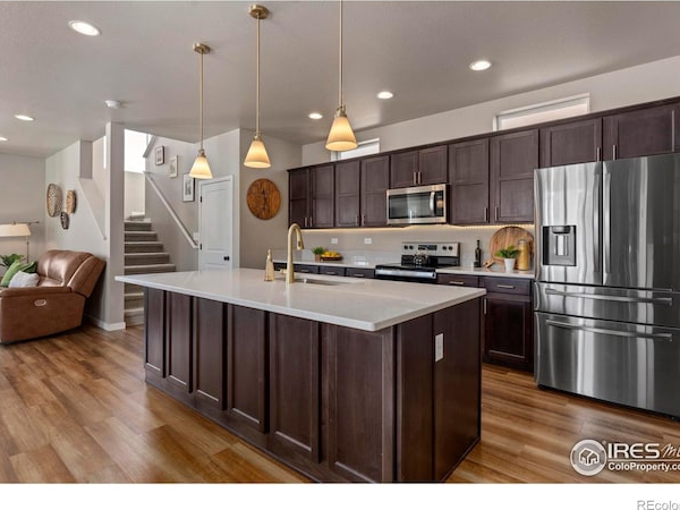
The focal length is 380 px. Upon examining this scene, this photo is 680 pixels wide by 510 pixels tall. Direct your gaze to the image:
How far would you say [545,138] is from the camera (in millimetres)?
3468

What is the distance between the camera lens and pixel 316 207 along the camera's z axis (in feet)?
17.8

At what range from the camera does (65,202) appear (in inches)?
253

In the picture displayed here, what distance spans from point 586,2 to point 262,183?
4.06m

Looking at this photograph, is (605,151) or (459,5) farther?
(605,151)

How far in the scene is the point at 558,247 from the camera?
9.73 feet

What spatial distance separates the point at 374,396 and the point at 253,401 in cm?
87

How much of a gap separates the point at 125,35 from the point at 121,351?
302cm

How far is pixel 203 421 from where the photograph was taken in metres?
2.54

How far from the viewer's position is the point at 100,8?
2502 millimetres

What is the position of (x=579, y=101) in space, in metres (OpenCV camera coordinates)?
(2.27, -1.45, 3.60)

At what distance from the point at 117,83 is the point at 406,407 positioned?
389cm

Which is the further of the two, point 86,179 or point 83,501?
point 86,179

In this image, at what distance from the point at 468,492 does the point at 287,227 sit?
180 inches

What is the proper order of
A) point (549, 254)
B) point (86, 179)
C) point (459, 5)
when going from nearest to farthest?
point (459, 5) → point (549, 254) → point (86, 179)

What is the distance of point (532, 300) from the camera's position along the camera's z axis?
3.30 m

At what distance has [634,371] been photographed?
2617mm

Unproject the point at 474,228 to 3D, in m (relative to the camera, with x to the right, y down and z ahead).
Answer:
(1.49, -0.29, 4.23)

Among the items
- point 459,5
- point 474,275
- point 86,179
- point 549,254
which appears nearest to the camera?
point 459,5

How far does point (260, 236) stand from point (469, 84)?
3239 millimetres

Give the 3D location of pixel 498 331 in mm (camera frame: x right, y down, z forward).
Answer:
(1463, 708, 3524)

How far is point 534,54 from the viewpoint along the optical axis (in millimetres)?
3060

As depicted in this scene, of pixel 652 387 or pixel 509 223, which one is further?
pixel 509 223
